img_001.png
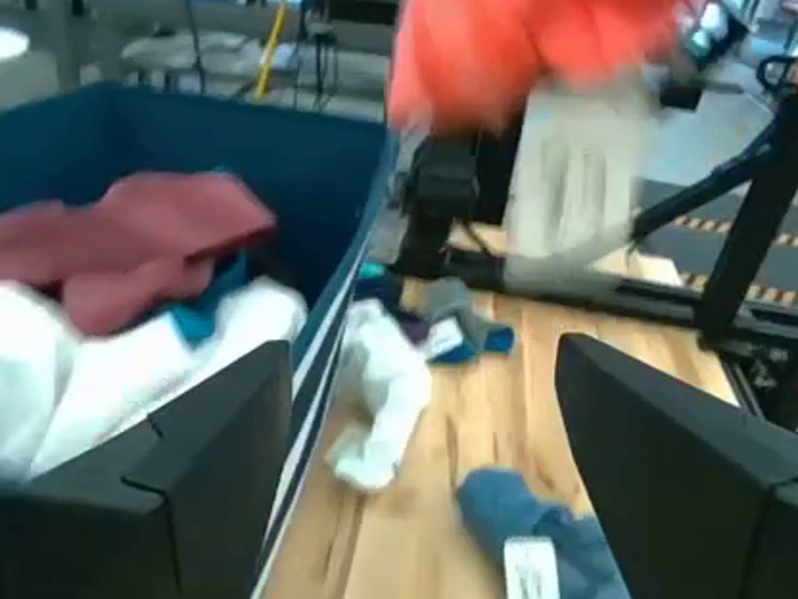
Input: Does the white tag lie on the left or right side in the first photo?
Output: right
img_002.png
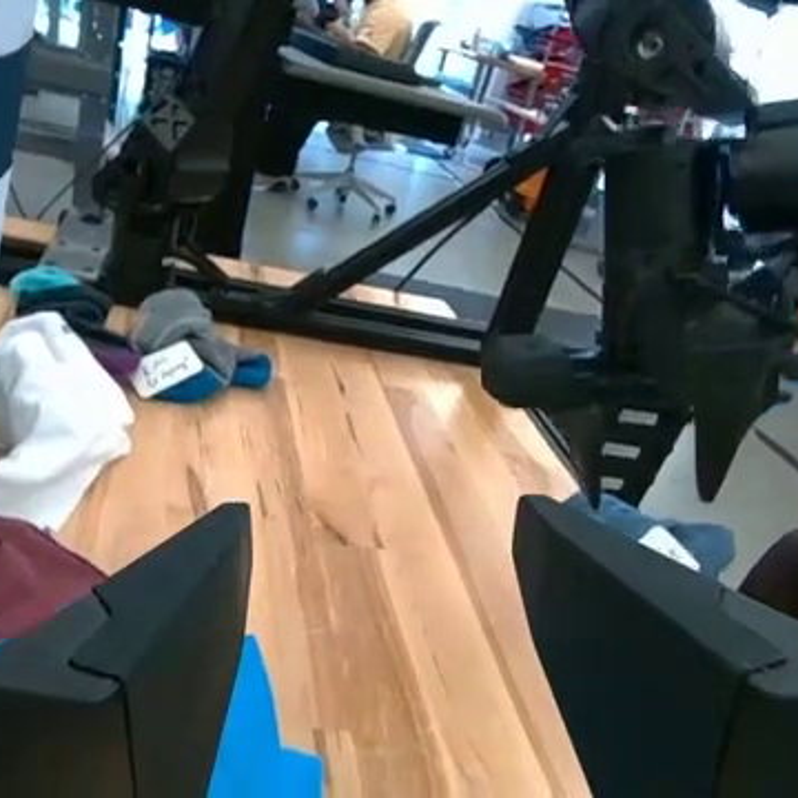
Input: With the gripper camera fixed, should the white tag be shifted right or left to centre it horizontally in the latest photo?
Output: right
